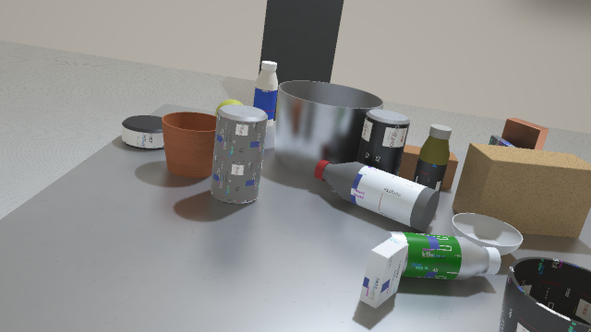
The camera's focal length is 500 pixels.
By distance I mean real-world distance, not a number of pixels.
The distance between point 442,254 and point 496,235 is 16.5 cm.
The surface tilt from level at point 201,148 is 82 deg.
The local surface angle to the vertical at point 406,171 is 0 deg.
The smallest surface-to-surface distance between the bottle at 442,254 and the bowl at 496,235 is 1.5 cm.
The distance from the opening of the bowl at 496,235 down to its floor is 2.3 cm.
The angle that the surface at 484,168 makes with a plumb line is 0 deg.
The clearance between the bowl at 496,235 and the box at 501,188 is 1.3 cm.
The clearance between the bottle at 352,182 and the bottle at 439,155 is 2.9 cm.
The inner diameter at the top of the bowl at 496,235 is 8.4 cm.
